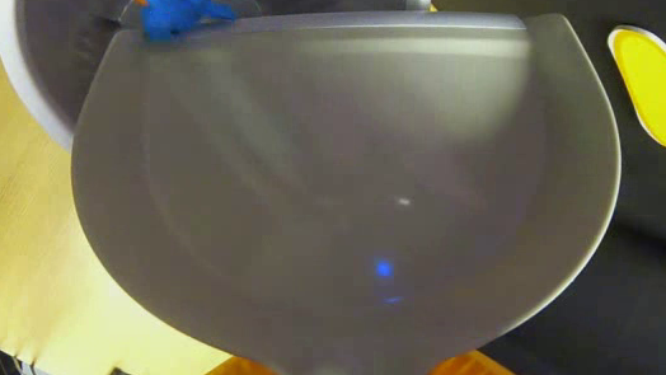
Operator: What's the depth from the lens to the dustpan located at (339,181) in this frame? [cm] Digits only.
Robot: 16.6
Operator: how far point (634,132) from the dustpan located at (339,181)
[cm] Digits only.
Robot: 29.7
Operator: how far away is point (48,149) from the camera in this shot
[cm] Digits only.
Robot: 33.7
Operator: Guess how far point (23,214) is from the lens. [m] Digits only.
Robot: 0.341
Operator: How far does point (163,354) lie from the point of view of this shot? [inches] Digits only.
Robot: 17.8
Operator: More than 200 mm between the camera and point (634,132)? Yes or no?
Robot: yes
